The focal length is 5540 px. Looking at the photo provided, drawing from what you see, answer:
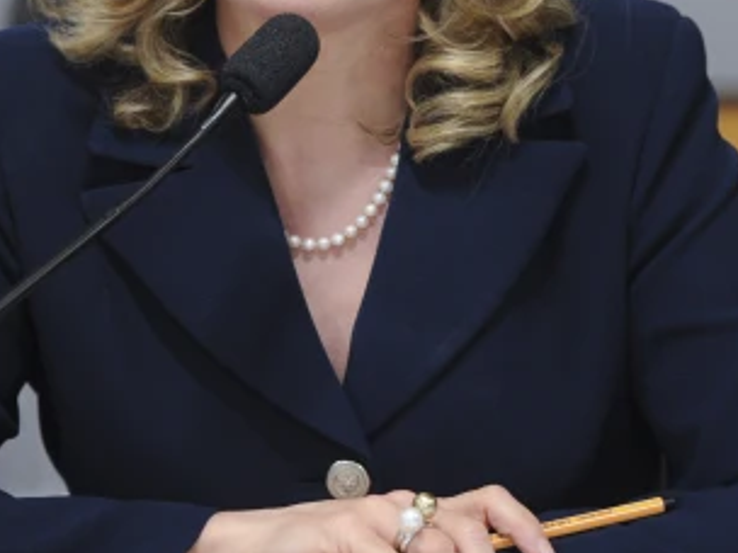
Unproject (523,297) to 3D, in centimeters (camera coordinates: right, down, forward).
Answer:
(10, 1, 377)

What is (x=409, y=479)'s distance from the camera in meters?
3.74

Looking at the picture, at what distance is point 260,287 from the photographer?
3708 millimetres

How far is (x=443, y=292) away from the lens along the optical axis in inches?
147

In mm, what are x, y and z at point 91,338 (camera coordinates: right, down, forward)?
(-186, 41, 3712)

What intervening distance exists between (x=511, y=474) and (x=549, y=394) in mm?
60

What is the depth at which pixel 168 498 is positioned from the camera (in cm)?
375

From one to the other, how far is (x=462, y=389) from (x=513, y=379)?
39 millimetres

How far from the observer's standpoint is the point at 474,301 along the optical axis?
3.73 meters

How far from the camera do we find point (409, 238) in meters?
3.76

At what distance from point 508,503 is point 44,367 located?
49 centimetres

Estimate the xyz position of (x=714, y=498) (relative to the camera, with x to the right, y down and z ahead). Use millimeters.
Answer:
(218, 140, 3501)

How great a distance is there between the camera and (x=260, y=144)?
3852 mm

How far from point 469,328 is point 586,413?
111mm

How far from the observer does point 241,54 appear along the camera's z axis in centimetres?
321

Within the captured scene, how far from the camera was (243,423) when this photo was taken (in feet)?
12.2

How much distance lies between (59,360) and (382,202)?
0.27 m

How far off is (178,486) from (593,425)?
0.94ft
